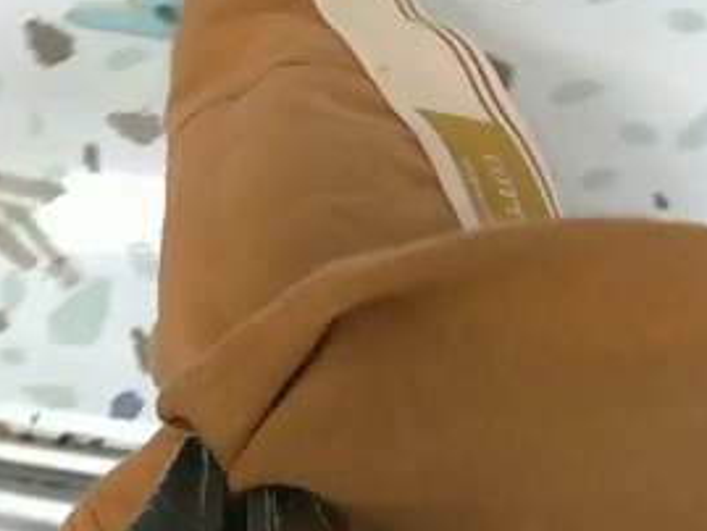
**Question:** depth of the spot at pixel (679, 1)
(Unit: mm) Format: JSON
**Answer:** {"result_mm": 333}

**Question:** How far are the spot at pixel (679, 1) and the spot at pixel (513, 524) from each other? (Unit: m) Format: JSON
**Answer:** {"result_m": 0.240}

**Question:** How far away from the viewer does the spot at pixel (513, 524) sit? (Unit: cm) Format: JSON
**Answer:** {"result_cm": 13.6}

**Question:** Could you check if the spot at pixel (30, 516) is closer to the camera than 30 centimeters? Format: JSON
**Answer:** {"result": false}

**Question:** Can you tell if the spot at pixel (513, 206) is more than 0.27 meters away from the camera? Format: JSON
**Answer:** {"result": false}

